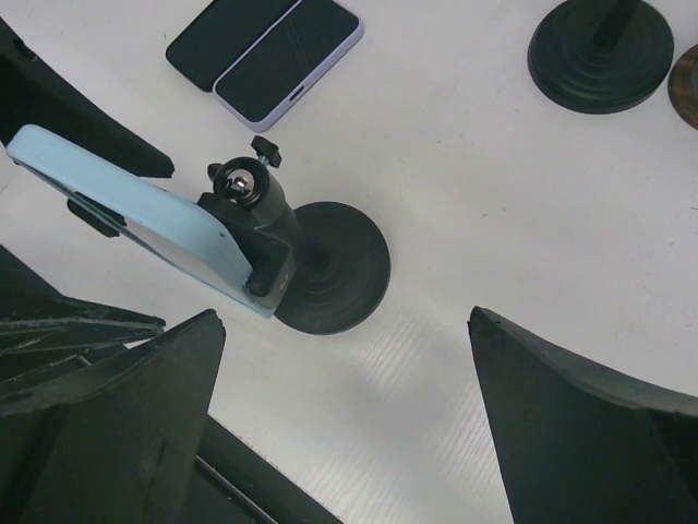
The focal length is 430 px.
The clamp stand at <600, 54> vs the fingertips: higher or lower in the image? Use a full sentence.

The clamp stand at <600, 54> is higher in the image.

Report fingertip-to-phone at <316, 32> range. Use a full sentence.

The straight-line distance between the gripper tips and the phone at <316, 32> is 35.4 centimetres.

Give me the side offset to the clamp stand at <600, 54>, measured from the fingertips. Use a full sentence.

The lateral move that lines the hand up with the clamp stand at <600, 54> is 20.9 centimetres to the right.

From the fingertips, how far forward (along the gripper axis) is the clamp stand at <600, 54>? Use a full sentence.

Only counting the approach direction, the clamp stand at <600, 54> is forward of the fingertip plane by 27.8 centimetres.

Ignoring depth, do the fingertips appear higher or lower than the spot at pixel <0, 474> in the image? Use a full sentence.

In the image, the fingertips appear higher than the spot at pixel <0, 474>.

